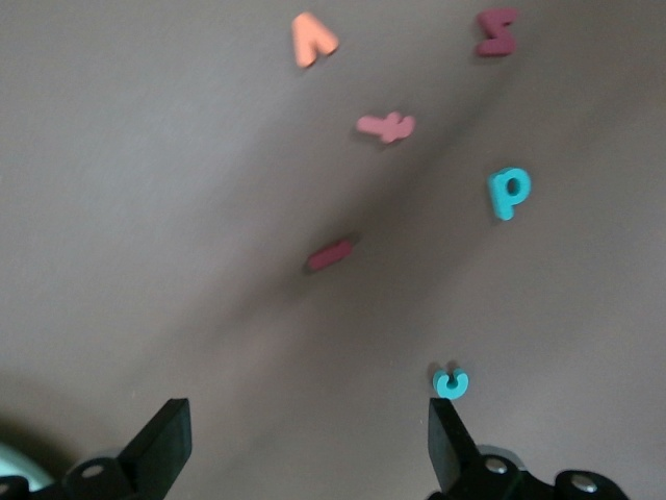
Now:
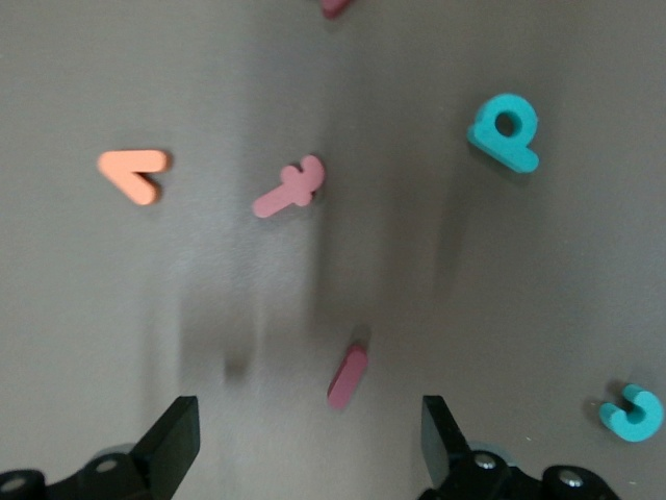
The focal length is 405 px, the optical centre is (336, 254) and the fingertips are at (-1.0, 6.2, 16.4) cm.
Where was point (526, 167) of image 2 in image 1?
[503, 215]
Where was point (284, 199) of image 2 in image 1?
[378, 129]
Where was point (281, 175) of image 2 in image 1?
[389, 114]
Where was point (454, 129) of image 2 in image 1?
[486, 167]
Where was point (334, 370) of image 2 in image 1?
[324, 246]
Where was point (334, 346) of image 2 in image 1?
[336, 232]
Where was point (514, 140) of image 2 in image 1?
[509, 197]
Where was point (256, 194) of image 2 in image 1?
[364, 111]
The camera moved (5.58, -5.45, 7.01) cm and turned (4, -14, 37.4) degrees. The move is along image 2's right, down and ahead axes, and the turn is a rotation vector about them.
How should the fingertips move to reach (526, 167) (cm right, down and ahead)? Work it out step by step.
Same point in image 1: (503, 215)
Lens distortion: small
Corrected for the turn = (503, 215) rotated by (-4, 14, -37.4) degrees = (564, 101)
Disparity in y = 101 - 167 = -66 px
Pixels from centre = 101 - 254 = -153 px
Depth = (focal length * move down - pixels from centre * move ahead) / disparity = (405 * (-5.45) - (-153) * 7.01) / (-66) = (-2207.25 - (-1072.53)) / (-66) = -1134.72 / (-66) = 17.2 cm
Right of the camera = (x - centre x) * depth / focal length = (526 - 336) * 17.2 / 405 = 8.1 cm
Down from the camera = (y - centre y) * depth / focal length = (167 - 254) * 17.2 / 405 = -3.7 cm
From the fingertips = (right, down, depth) - fingertips = (8.1, -3.7, 17.2) - (-1.0, 6.2, 16.4) = (9.1, -9.9, 0.8) cm
Between the fingers? no
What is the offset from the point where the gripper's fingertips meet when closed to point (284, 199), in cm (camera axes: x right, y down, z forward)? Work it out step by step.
Same point in image 1: (378, 129)
Lens distortion: small
Corrected for the turn = (378, 129) rotated by (-4, 14, -37.4) degrees = (395, 123)
Disparity in x = 395 - 284 = 111 px
Pixels from centre = 395 - 336 = 59 px
Depth = (focal length * move right - pixels from centre * move ahead) / disparity = (405 * 5.58 - 59 * 7.01) / 111 = (2259.9 - 413.59) / 111 = 1846.31 / 111 = 16.6 cm
Right of the camera = (x - centre x) * depth / focal length = (284 - 336) * 16.6 / 405 = -2.1 cm
Down from the camera = (y - centre y) * depth / focal length = (199 - 254) * 16.6 / 405 = -2.3 cm
From the fingertips = (right, down, depth) - fingertips = (-2.1, -2.3, 16.6) - (-1.0, 6.2, 16.4) = (-1.1, -8.5, 0.2) cm
Between the fingers? no
